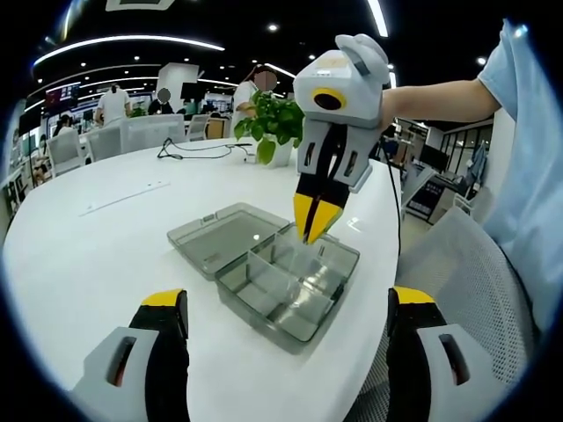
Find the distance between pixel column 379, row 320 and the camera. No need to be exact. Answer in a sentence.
Seen from the camera, pixel column 379, row 320 lies at a depth of 8 inches.

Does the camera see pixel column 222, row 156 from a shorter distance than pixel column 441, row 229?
No

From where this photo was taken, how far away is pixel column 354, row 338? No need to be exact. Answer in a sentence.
Judging by eye, pixel column 354, row 338 is 7 inches from the camera.

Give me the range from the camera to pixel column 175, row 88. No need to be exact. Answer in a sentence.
The camera depth at pixel column 175, row 88 is 146 inches.

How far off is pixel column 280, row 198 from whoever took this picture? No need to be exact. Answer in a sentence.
Pixel column 280, row 198 sits 19 inches from the camera.

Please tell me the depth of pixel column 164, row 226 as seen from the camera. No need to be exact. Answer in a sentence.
The range from the camera to pixel column 164, row 226 is 11 inches.

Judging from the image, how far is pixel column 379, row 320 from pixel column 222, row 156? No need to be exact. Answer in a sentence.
distance from pixel column 379, row 320 to pixel column 222, row 156 is roughly 31 inches

